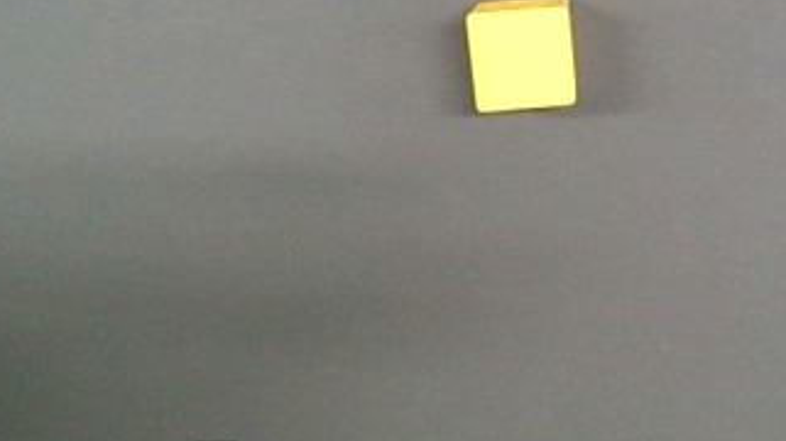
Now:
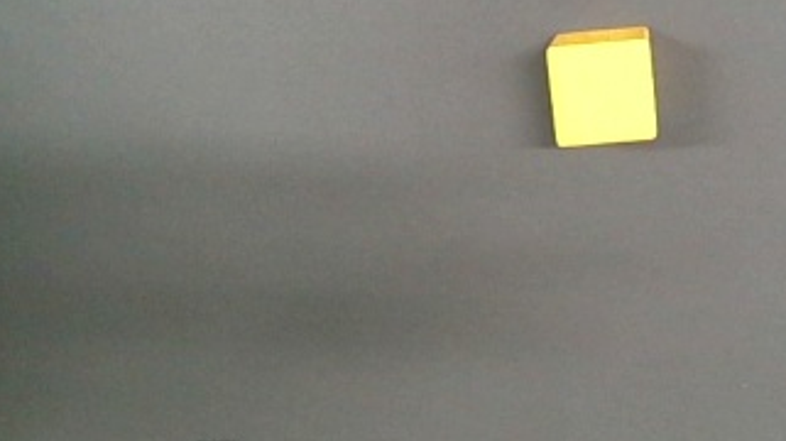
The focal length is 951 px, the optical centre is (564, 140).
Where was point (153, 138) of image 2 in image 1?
[70, 107]
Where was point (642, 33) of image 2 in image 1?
[562, 1]
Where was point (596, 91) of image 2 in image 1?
[515, 58]
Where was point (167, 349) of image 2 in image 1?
[87, 321]
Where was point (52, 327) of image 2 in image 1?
out of view
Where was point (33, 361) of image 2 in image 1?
out of view
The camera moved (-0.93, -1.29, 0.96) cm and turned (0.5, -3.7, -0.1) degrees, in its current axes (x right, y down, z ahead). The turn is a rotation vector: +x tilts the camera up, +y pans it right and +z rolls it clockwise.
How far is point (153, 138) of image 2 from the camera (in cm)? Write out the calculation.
In image 1: (70, 107)
Lens distortion: small
With the camera's turn undone = (70, 107) rotated by (-0.5, 3.7, 0.1) degrees = (146, 115)
Parallax in y = 115 - 138 = -23 px
Pixels from centre = 115 - 140 = -25 px
Depth = (focal length * move down - pixels from centre * move ahead) / parallax = (951 * (-1.29) - (-25) * 0.96) / (-23) = (-1226.79 - (-24)) / (-23) = -1202.79 / (-23) = 52.3 cm
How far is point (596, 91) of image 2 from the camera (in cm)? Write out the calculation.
In image 1: (515, 58)
Lens distortion: small
With the camera's turn undone = (515, 58) rotated by (-0.5, 3.7, 0.1) degrees = (577, 66)
Parallax in y = 66 - 91 = -25 px
Pixels from centre = 66 - 140 = -74 px
Depth = (focal length * move down - pixels from centre * move ahead) / parallax = (951 * (-1.29) - (-74) * 0.96) / (-25) = (-1226.79 - (-71.04)) / (-25) = -1155.75 / (-25) = 46.2 cm
